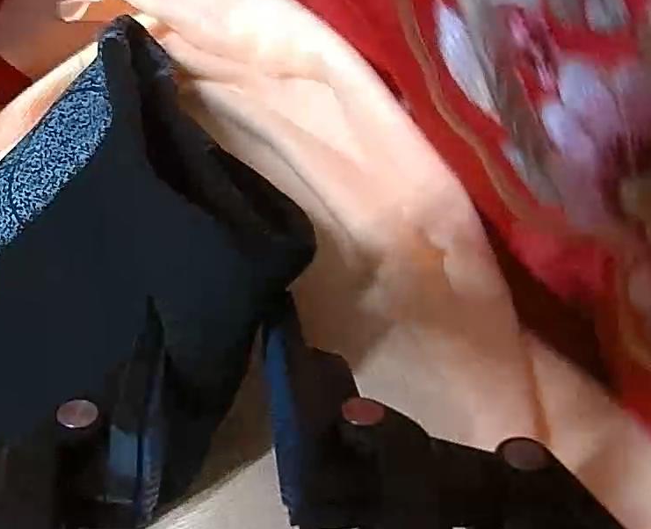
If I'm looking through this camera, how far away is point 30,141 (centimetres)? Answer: 18.5 centimetres.
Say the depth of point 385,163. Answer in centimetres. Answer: 17.7 centimetres.
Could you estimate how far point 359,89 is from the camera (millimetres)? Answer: 181 millimetres.
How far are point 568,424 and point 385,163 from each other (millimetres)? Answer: 103 millimetres.
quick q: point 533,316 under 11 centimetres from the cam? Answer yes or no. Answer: No.
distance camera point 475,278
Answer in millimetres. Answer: 158 millimetres.
